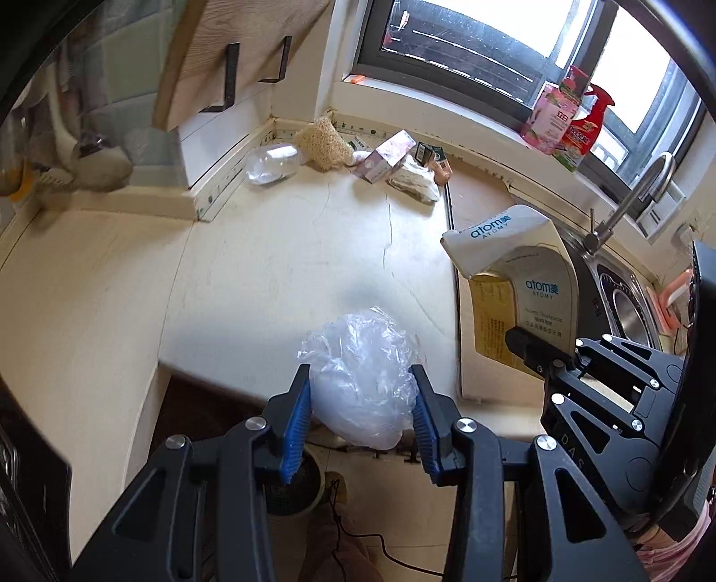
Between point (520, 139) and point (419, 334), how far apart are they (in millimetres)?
552

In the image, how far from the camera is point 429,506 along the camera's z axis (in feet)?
2.549

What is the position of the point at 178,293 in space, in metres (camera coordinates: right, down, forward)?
(-0.182, -0.010, 0.243)

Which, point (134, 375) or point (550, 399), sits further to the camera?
point (134, 375)

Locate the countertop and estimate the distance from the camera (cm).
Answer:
(278, 269), 28.2 cm

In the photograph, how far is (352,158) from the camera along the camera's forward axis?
39.1cm

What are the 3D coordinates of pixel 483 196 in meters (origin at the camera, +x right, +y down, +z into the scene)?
(0.237, -0.198, 0.443)

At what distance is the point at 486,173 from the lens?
51.1 centimetres

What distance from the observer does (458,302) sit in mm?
304

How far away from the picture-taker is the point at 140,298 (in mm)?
230

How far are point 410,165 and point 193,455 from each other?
43.8 cm

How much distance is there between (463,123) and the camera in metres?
0.451

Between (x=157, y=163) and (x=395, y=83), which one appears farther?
(x=395, y=83)

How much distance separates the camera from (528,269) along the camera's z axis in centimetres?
12.6

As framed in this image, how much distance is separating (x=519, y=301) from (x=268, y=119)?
49.2 centimetres

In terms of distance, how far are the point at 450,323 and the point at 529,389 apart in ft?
0.400

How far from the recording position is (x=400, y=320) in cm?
27.6

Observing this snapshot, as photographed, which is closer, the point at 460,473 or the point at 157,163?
the point at 460,473
